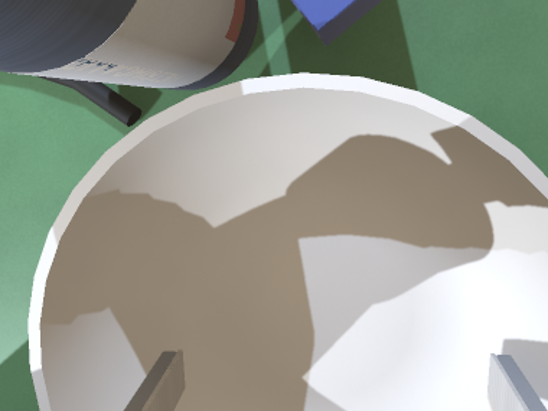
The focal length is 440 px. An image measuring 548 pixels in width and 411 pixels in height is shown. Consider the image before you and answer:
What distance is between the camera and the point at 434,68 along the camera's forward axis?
0.117m

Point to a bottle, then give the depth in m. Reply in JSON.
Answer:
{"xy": [64, 0], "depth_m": 0.055}

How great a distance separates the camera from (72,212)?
0.351 ft

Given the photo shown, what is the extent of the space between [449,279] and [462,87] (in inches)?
2.17

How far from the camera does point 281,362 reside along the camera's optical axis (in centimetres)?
14.1

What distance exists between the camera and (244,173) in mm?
123

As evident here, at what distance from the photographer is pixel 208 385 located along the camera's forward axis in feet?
0.474

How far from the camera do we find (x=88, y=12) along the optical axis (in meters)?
0.059

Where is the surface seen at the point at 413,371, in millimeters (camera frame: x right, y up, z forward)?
(43, -51, 133)

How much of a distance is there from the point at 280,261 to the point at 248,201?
0.021 metres

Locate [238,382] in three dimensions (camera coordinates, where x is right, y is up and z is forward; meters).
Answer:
(-0.011, -0.056, 0.146)

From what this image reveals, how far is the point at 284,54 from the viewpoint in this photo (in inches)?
4.90

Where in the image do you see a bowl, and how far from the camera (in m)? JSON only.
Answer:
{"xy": [320, 276], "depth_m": 0.133}

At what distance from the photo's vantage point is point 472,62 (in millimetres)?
115
